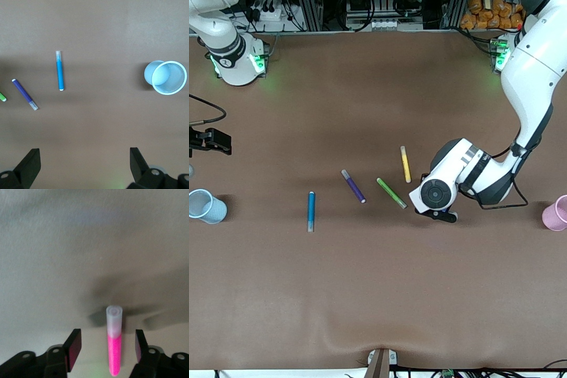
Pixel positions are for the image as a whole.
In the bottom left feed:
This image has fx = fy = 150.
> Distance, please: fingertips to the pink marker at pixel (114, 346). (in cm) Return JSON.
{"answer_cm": 1.4}
